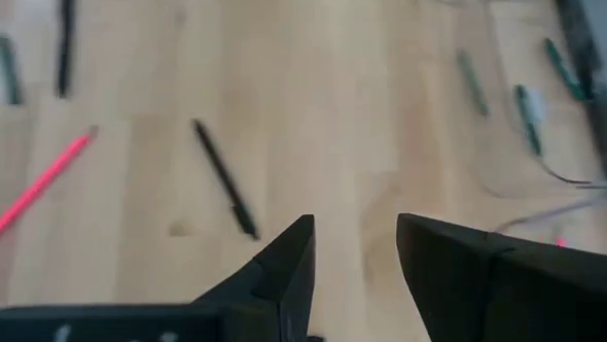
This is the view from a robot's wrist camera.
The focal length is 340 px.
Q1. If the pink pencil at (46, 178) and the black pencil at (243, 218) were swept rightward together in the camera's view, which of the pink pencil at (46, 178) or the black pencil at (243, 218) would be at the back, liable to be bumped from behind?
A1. the pink pencil

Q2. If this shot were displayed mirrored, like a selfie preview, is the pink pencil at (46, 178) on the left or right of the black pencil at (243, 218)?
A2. right

